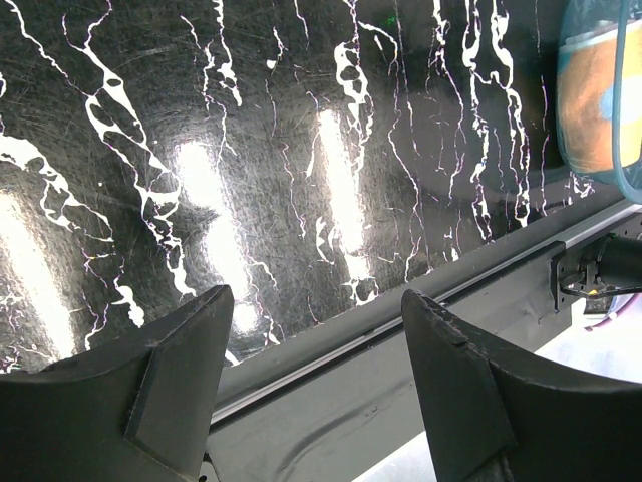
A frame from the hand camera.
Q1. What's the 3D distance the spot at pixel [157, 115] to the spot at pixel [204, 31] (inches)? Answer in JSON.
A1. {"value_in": 2.3}

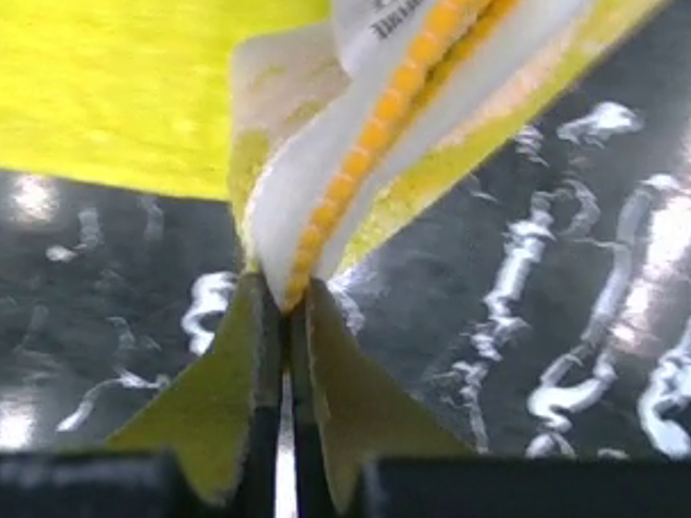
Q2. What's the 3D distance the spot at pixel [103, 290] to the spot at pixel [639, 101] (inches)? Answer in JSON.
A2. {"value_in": 7.6}

